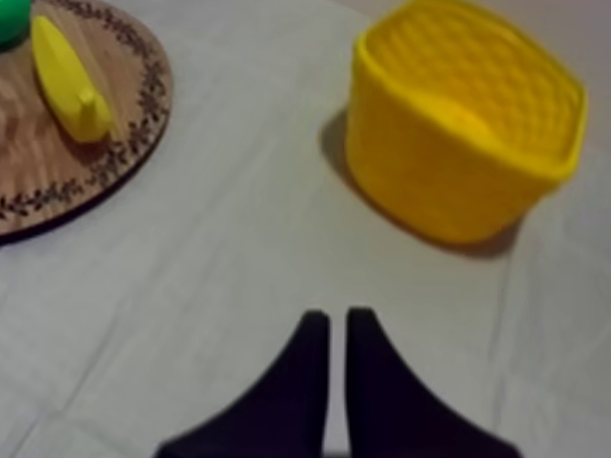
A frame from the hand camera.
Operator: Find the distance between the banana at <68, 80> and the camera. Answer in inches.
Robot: 13.5 inches.
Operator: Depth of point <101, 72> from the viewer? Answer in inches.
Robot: 16.4 inches.
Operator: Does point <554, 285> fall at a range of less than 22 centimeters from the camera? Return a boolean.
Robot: False
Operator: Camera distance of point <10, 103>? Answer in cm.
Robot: 37.4 centimeters.
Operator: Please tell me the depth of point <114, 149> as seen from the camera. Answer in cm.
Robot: 36.5 centimeters.
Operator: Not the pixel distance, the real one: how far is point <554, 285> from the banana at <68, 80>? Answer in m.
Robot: 0.410 meters.
